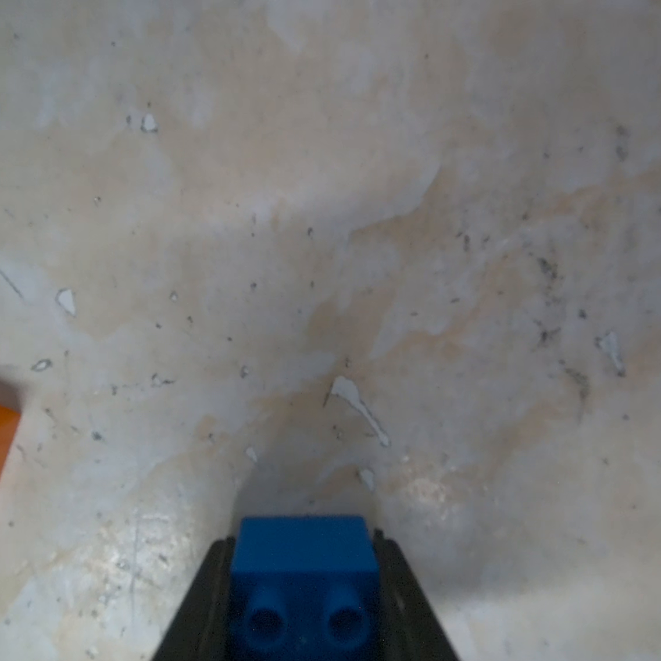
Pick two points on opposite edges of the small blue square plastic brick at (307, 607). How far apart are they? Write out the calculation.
Real span: about 2.9 cm
Edge pixels: (229, 607), (378, 607)
Span in pixels = 378 - 229 = 149 px
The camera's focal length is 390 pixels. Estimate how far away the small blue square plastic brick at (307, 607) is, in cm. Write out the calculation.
Distance = focal length * real span / span in pixels = 390 * 2.9 / 149 = 7.6 cm
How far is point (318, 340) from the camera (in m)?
0.095
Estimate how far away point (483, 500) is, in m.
0.100
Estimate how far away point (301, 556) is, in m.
0.080
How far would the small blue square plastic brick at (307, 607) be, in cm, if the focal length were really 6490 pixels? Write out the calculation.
Distance = focal length * real span / span in pixels = 6490 * 2.9 / 149 = 126.3 cm
